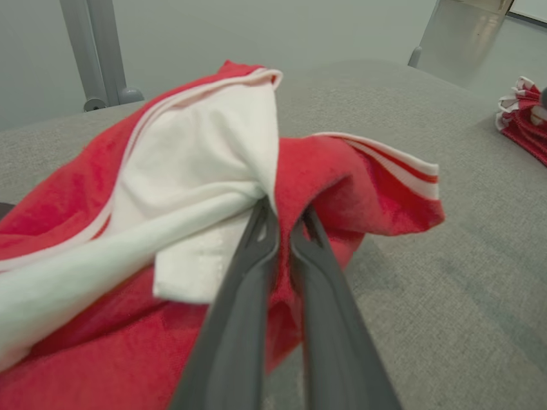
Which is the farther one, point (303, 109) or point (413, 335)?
point (303, 109)

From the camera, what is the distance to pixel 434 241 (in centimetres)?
21.2

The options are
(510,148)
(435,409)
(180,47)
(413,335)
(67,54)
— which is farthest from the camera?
(180,47)

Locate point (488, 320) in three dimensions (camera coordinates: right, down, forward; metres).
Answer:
(0.122, 0.066, 0.178)

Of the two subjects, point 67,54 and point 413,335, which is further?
point 67,54

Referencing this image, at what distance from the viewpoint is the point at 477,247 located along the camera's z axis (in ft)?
0.712

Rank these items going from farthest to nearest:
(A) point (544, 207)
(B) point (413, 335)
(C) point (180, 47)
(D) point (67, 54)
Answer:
1. (C) point (180, 47)
2. (D) point (67, 54)
3. (A) point (544, 207)
4. (B) point (413, 335)

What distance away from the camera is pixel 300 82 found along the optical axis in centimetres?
38.2

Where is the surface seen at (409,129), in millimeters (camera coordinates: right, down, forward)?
(145, -81, 328)

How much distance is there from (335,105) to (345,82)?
8.9 cm

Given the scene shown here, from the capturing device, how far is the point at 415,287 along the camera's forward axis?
18.3cm

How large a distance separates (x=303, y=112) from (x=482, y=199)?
179 mm

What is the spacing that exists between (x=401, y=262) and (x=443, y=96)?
33.4 centimetres

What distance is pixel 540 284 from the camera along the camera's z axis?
20.6 centimetres

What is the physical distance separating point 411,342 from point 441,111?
32.1 cm

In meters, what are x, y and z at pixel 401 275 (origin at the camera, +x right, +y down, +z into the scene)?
(0.076, 0.041, 0.188)

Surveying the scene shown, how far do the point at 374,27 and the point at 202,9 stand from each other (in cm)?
56.3

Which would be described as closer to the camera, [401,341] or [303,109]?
[401,341]

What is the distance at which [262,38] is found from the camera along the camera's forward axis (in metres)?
0.682

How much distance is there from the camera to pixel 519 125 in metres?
0.321

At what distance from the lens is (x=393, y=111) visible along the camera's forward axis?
1.165 feet

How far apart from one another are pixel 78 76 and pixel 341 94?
44.3 cm

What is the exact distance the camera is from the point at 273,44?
0.713 metres
